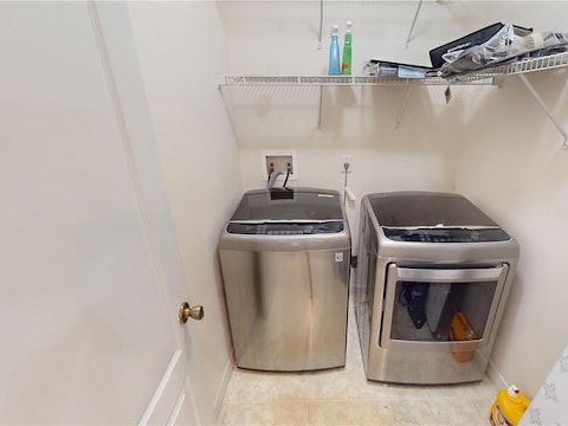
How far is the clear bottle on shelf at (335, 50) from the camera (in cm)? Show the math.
Opposite edges: (334, 24), (334, 75)
Actual size ≈ 27.2 cm
Size in the image = 75 - 24 = 51 px
Focal length ≈ 280 px
Distance from the camera = focal length · actual size / size in the image = 280 · 27.2 / 51 = 149.3 cm
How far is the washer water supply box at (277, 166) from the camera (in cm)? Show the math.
Opposite edges: (262, 165), (296, 165)
Actual size ≈ 23.1 cm
Size in the image = 296 - 262 = 34 px
Distance from the camera = focal length · actual size / size in the image = 280 · 23.1 / 34 = 190.2 cm
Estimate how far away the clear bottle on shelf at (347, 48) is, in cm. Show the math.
Opposite edges: (347, 21), (346, 75)
Actual size ≈ 28.8 cm
Size in the image = √((347 - 346)² + (75 - 21)²) = 54 px
Distance from the camera = focal length · actual size / size in the image = 280 · 28.8 / 54 = 149.3 cm
